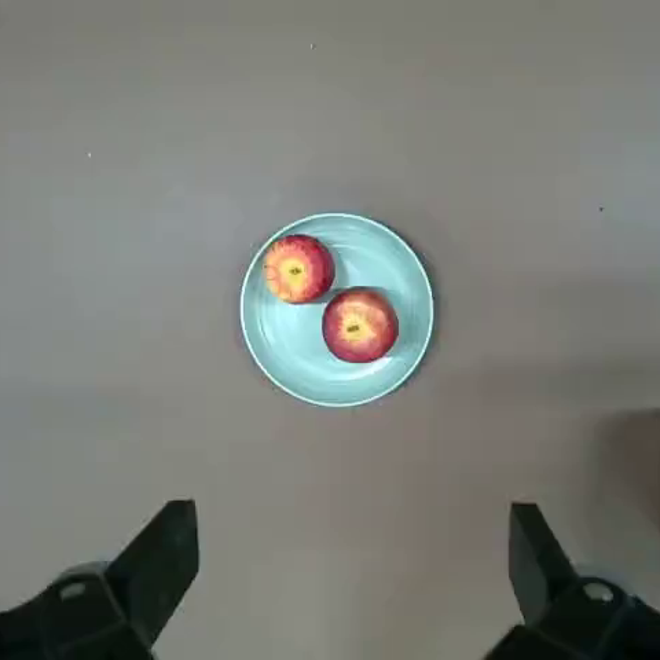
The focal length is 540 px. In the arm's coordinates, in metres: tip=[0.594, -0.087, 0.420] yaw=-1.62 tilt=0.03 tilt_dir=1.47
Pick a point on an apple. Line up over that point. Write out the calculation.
Apple: pixel (359, 322)
Going straight down, the gripper lands at: (394, 342)
Gap right in the picture ≈ -0.033 m
Gap up in the picture ≈ 0.020 m
Picture right, in the arm's axes = (cos(yaw), sin(yaw)) = (cos(-1.62), sin(-1.62)) = (-0.049, -0.999)
Picture up, in the arm's axes = (-sin(yaw), cos(yaw)) = (0.999, -0.049)
Move = gap right · picture right + gap up · picture up = -0.033 · (-0.049, -0.999) + 0.020 · (0.999, -0.049) = (0.022, 0.032) m
Goal = tip + move = (0.594, -0.087) + (0.022, 0.032) = (0.616, -0.055) m
Length of the move = √(0.022² + 0.032²) = 0.039 m
Lined up before moving (within 0.02 m)? 0.039 ≥ 0.02, so no
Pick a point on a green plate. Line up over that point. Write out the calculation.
Green plate: pixel (282, 333)
Going straight down, the gripper lands at: (394, 342)
Gap right in the picture ≈ -0.121 m
Gap up in the picture ≈ 0.003 m
Picture right, in the arm's axes = (cos(yaw), sin(yaw)) = (cos(-1.62), sin(-1.62)) = (-0.049, -0.999)
Picture up, in the arm's axes = (-sin(yaw), cos(yaw)) = (0.999, -0.049)
Move = gap right · picture right + gap up · picture up = -0.121 · (-0.049, -0.999) + 0.003 · (0.999, -0.049) = (0.009, 0.121) m
Goal = tip + move = (0.594, -0.087) + (0.009, 0.121) = (0.603, 0.034) m
Length of the move = √(0.009² + 0.121²) = 0.121 m
Lined up before moving (within 0.02 m)? 0.121 ≥ 0.02, so no
